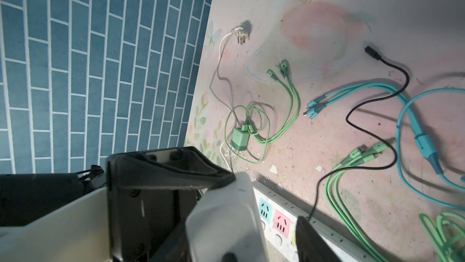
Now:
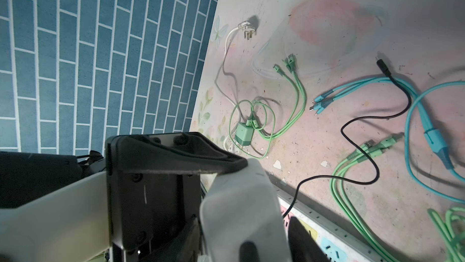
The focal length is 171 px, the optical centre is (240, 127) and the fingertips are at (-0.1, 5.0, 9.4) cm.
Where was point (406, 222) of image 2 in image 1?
[399, 226]
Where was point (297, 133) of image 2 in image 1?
[292, 137]
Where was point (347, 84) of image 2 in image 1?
[339, 89]
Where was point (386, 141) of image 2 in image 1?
[378, 146]
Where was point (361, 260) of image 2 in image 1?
out of view
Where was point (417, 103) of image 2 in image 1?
[407, 108]
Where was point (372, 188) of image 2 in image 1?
[366, 192]
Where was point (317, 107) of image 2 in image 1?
[310, 113]
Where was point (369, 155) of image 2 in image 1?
[362, 160]
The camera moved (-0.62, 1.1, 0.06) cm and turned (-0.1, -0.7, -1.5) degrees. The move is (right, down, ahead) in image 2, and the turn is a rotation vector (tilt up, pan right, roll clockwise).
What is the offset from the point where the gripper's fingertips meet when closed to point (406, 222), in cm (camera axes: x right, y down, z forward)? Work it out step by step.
In image 1: (399, 226)
Lens distortion: small
Corrected for the turn = (399, 226) rotated by (0.1, 0.7, 1.5) degrees = (400, 231)
Disparity in y = 231 - 222 = 9 px, too small to triangulate
Depth by eye: about 20.9 cm
Right of the camera: about 20.3 cm
Down from the camera: about 10.8 cm
Offset = (right, down, depth) - fingertips = (20.3, 10.8, 20.9) - (-0.1, 5.0, 9.4) = (20.4, 5.8, 11.5) cm
Would the fingertips close on that exact spot? no
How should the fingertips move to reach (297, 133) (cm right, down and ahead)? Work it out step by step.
In image 1: (292, 137)
Lens distortion: small
Corrected for the turn = (292, 137) rotated by (0.1, 0.7, 1.5) degrees = (294, 138)
Disparity in y = 138 - 133 = 5 px, too small to triangulate
Depth by eye: about 33.4 cm
Right of the camera: about 11.2 cm
Down from the camera: about 0.9 cm
Offset = (right, down, depth) - fingertips = (11.2, 0.9, 33.4) - (-0.1, 5.0, 9.4) = (11.3, -4.1, 24.0) cm
Would the fingertips close on that exact spot? no
